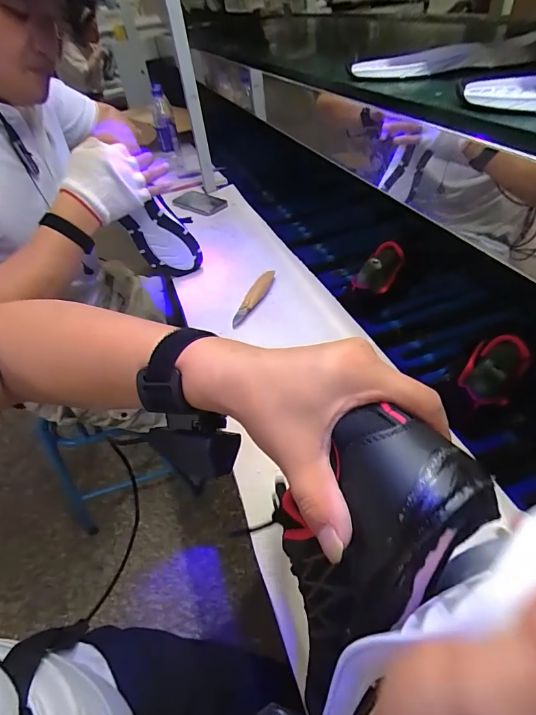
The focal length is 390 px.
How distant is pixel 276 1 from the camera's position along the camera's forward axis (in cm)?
165.9

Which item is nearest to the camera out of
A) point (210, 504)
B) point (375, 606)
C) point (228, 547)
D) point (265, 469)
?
point (375, 606)

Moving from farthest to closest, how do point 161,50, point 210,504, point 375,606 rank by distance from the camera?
point 161,50, point 210,504, point 375,606

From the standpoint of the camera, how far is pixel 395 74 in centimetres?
59.8

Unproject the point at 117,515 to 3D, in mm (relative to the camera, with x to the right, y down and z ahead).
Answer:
(-495, 522, 1292)

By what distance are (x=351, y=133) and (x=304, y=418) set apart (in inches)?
35.45

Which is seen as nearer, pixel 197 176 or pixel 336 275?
pixel 336 275

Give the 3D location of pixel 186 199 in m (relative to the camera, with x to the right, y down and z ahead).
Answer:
(-0.223, -0.432, 1.069)

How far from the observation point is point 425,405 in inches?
8.34

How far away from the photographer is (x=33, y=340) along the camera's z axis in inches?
10.97

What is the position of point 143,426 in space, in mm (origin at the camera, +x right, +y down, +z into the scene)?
(-293, 161, 920)

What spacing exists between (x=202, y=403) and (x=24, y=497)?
1427mm

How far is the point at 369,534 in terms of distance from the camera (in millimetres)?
185

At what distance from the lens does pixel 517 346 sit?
1.779 ft

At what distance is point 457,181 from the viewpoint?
2.928 feet

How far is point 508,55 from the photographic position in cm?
58.6

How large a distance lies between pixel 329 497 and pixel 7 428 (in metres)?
1.74

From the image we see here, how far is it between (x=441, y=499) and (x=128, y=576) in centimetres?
124.3

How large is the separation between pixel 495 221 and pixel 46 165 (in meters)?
0.93

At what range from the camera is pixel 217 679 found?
0.42 meters

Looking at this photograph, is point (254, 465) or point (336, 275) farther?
point (336, 275)

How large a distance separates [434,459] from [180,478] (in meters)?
1.29

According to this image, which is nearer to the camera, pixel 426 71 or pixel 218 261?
pixel 426 71
